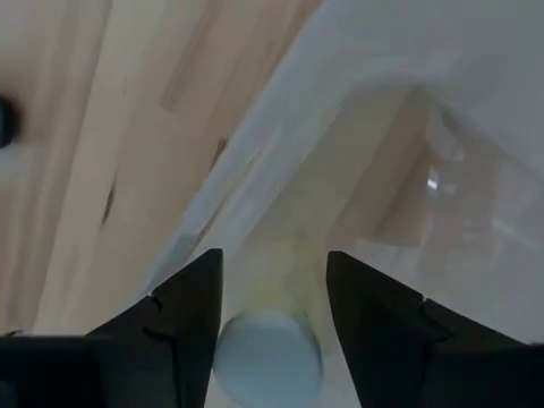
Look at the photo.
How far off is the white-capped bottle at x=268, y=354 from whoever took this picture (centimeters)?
8.5 cm.
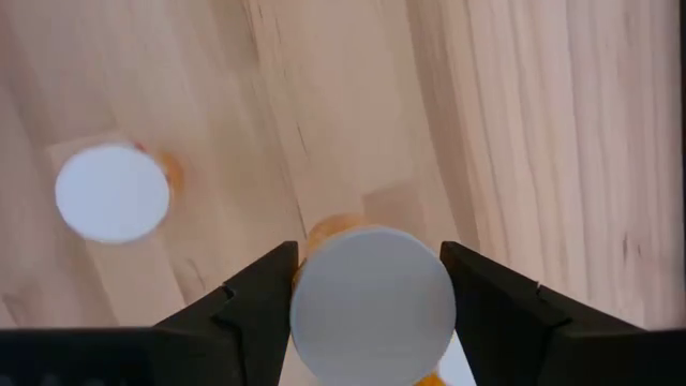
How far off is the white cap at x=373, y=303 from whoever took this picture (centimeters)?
8.6 cm.
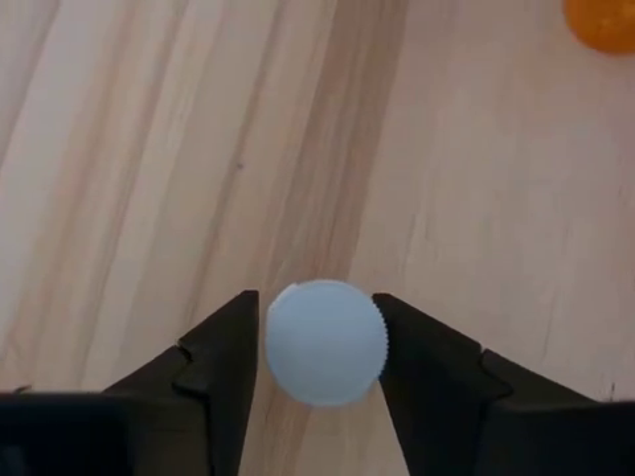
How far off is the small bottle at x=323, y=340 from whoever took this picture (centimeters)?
9.0 cm.
